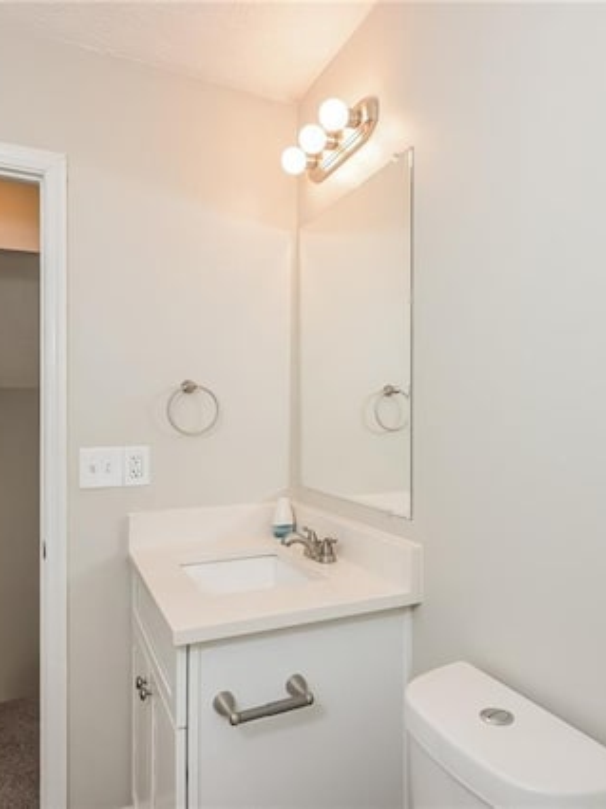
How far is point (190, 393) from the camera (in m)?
1.900
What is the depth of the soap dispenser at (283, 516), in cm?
194.5
